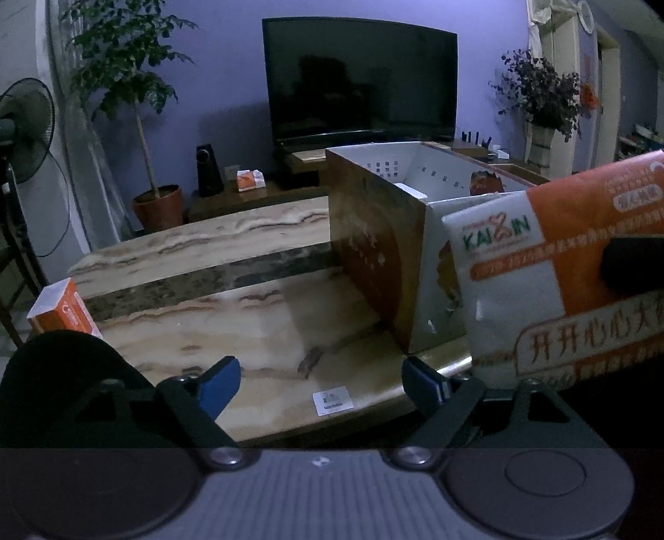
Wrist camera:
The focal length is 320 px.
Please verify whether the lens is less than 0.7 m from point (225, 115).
no
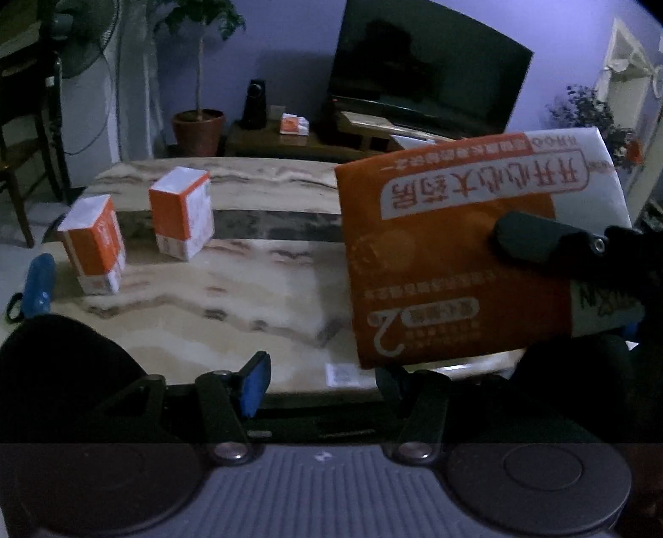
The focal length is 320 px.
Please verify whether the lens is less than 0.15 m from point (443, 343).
yes
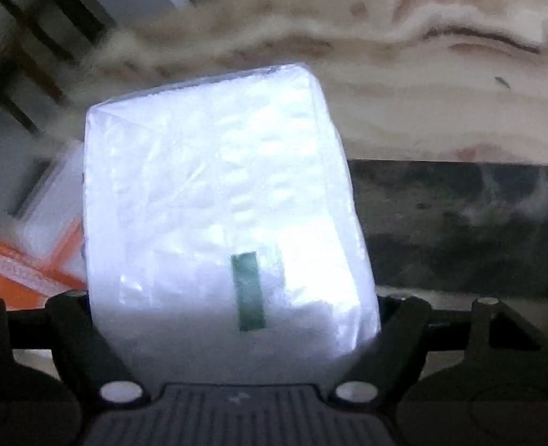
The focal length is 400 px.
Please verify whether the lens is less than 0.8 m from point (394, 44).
yes
